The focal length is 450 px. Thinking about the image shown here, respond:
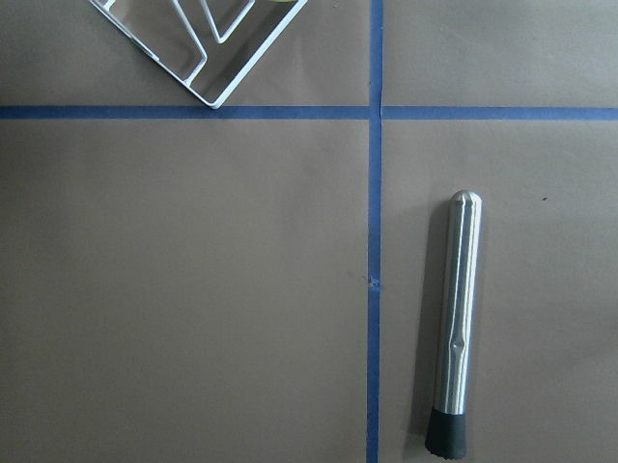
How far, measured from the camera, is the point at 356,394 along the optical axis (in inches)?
14.38

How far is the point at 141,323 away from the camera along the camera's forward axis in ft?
1.155

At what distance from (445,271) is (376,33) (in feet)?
0.626

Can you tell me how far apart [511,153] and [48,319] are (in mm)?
384

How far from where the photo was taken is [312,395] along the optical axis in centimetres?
36.4

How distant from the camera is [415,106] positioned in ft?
1.135

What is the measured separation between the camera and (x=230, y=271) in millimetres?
352

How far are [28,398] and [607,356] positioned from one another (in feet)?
1.547

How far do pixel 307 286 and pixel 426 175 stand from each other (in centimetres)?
12.8

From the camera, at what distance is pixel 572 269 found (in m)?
0.363

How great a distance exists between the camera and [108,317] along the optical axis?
35.1 cm

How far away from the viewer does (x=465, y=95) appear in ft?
1.138

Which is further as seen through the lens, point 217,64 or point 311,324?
point 311,324

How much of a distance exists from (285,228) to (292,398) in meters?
0.139

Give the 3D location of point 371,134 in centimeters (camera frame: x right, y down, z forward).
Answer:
(4.8, -7.7, 34.7)

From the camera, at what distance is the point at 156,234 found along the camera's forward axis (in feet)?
1.137

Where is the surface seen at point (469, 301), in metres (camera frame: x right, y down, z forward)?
(0.124, 0.052, 0.349)

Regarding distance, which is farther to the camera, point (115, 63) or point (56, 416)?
point (56, 416)

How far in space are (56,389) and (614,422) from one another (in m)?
0.461

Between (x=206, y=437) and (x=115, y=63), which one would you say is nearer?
(x=115, y=63)

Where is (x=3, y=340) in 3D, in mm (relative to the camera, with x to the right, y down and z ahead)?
(-239, 83, 349)
